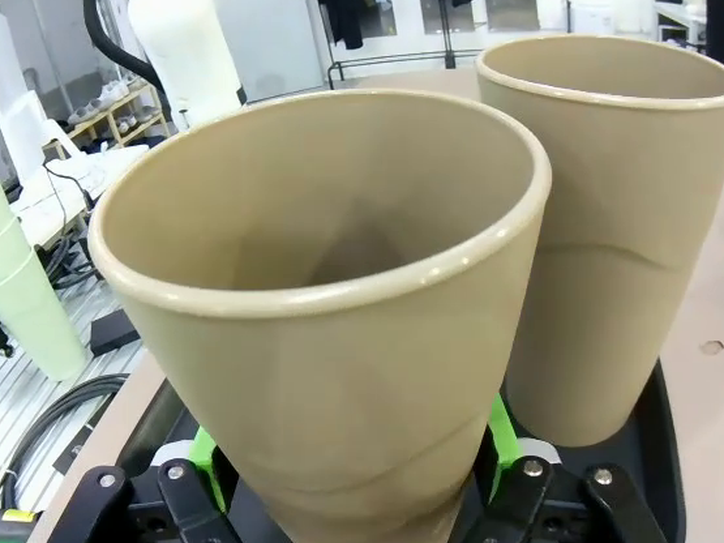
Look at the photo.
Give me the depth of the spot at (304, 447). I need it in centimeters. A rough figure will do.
8
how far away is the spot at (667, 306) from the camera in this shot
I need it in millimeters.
128
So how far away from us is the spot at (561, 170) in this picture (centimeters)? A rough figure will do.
11
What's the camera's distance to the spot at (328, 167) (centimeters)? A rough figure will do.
12
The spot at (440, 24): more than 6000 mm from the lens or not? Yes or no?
No
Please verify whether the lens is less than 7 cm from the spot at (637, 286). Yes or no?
No
